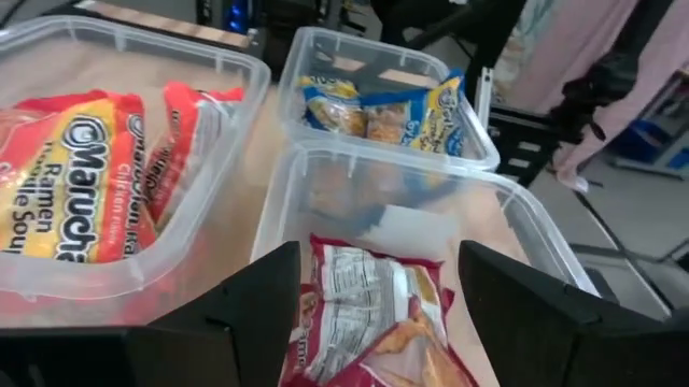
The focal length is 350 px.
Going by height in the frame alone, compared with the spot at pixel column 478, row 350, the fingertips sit higher.
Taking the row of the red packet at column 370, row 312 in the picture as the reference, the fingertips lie above it.
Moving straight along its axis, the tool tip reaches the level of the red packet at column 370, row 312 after 109 millimeters.
